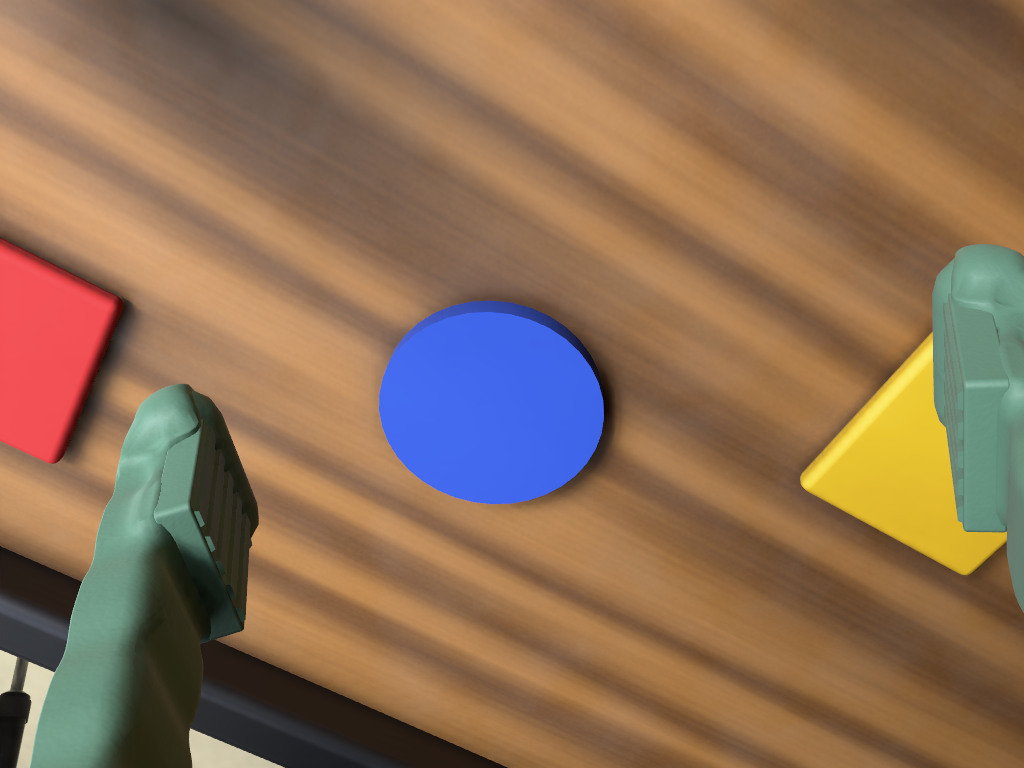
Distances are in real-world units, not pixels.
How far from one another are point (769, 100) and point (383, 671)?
0.319 metres

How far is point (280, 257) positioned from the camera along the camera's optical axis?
0.368m

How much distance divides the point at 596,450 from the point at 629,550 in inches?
2.18

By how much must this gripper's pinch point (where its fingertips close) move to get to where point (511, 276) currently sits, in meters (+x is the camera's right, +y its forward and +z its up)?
(-0.011, 0.190, 0.043)

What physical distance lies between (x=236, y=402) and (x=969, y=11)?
305mm

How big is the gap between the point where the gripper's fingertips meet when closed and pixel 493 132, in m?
0.187

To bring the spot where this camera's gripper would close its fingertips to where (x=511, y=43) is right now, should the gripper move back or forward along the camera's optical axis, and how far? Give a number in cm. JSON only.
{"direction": "forward", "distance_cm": 14.7}

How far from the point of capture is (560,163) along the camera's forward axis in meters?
0.343

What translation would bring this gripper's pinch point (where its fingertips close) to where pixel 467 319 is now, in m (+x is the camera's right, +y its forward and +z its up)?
(-0.027, 0.189, 0.026)

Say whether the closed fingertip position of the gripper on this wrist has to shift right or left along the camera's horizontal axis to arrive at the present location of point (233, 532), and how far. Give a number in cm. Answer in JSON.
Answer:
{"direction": "left", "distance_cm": 5.8}

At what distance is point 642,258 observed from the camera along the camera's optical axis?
14.14 inches

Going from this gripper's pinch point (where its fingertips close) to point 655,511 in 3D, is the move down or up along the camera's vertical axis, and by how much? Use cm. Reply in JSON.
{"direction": "down", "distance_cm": 5.3}

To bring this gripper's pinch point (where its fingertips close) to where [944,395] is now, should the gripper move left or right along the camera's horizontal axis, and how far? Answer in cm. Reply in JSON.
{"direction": "right", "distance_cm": 6.2}

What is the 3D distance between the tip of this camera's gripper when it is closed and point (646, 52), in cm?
18.7

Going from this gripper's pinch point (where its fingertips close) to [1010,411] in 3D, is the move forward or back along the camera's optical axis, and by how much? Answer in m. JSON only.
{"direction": "back", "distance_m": 0.049}

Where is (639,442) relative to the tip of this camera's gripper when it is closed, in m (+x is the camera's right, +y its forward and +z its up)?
(0.042, 0.224, -0.022)

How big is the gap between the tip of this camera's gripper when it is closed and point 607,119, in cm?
18.5

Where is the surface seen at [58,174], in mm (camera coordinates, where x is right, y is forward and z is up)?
(-168, 357, 77)

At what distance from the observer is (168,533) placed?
0.145 m

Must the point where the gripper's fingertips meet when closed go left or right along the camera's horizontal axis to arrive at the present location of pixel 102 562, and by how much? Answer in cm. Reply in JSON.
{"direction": "left", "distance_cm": 6.9}
